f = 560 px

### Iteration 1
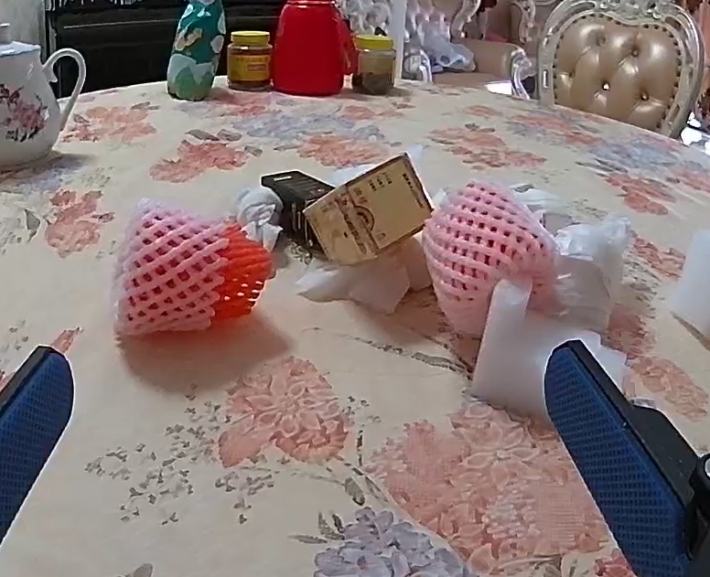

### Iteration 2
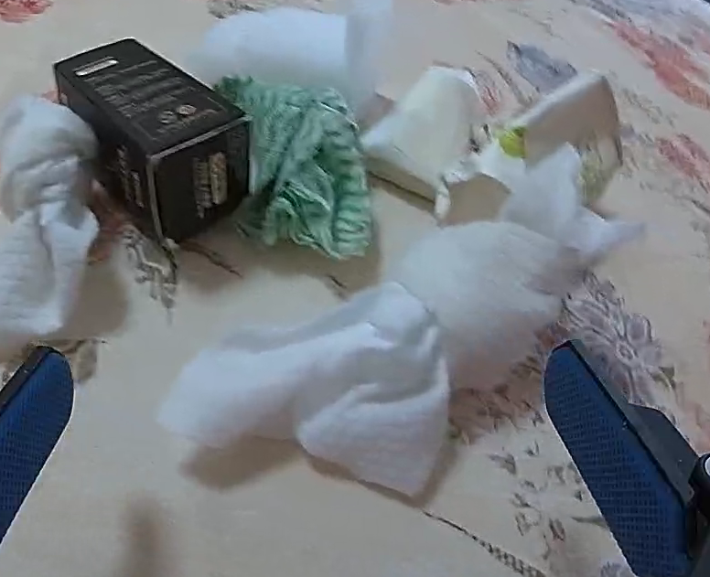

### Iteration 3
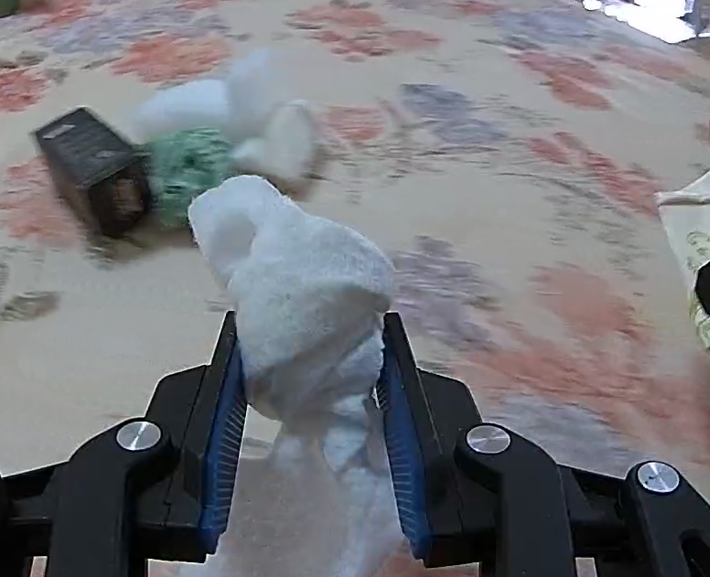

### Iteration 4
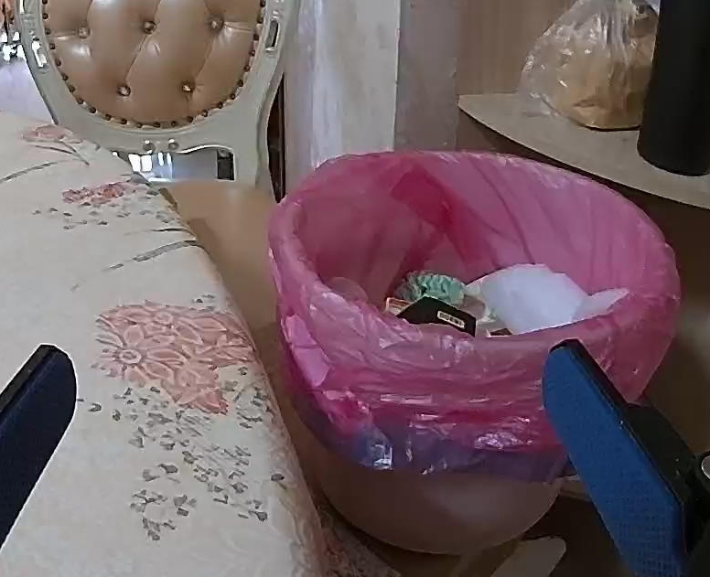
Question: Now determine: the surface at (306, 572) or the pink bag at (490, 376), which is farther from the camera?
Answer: the pink bag at (490, 376)

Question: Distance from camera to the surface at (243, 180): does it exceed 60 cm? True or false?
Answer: true

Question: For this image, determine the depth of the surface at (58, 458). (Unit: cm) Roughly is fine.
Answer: approximately 20 cm

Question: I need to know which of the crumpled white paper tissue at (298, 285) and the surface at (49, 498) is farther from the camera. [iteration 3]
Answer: the crumpled white paper tissue at (298, 285)

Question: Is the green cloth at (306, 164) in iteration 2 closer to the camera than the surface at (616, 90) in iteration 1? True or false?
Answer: true

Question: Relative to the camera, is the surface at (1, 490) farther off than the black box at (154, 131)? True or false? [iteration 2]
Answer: false

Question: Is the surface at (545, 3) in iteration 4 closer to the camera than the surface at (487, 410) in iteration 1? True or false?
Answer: false

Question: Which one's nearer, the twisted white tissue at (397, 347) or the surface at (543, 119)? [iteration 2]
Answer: the twisted white tissue at (397, 347)

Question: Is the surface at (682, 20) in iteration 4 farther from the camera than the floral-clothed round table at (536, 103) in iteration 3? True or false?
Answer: false

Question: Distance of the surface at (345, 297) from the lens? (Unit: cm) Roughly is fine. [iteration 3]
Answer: approximately 10 cm

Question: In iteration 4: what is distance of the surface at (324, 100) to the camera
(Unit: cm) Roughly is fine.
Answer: approximately 88 cm

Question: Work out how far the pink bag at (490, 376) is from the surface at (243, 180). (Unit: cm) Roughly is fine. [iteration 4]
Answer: approximately 86 cm

